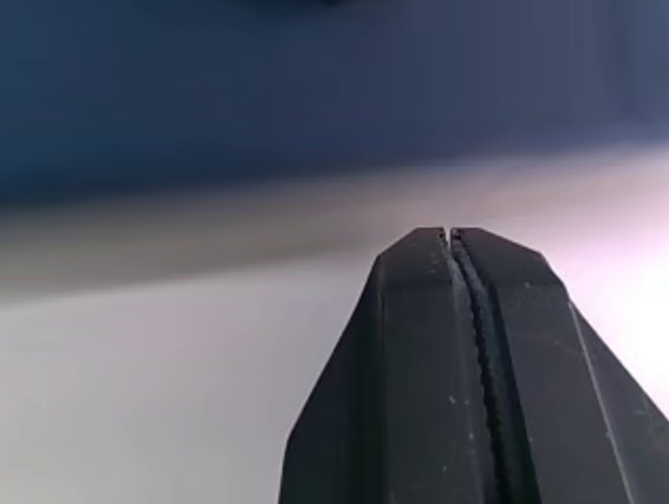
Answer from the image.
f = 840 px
How much is the distance from pixel (472, 345) to pixel (294, 500)? Report lengths in cm.
Answer: About 1.9 centimeters
What is the distance between pixel (515, 330) and pixel (332, 462), measured point to point? Report lengths in cm.
Answer: About 1.9 centimeters
Find the distance between pixel (472, 345) and the camera. Report lengths in cm.
Answer: About 7.1 centimeters
what is distance of pixel (515, 330) to the camera
Report lengths in cm.
Answer: About 7.0 centimeters
the depth at pixel (294, 500)? Report lengths in cm.
Answer: About 6.4 centimeters
Estimate depth: pixel (393, 379). Report lengths in cm.
Answer: About 6.8 centimeters
